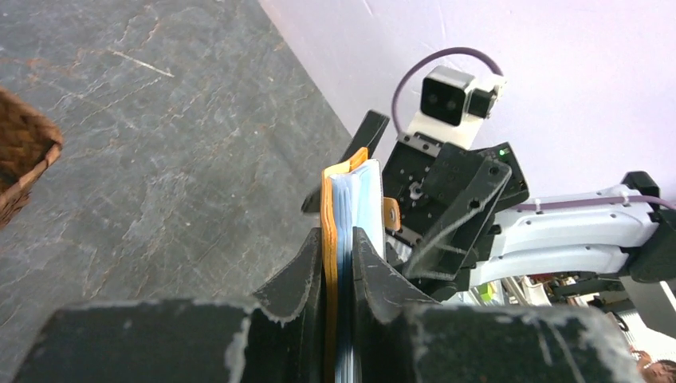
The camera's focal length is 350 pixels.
How far does the hand have to reach forward to get level with the brown woven tray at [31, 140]? Use meters.
0.073
What is the lateral distance, with direction, from the gripper tips to the brown woven tray? Use meters. Use signs: + is left.
0.182
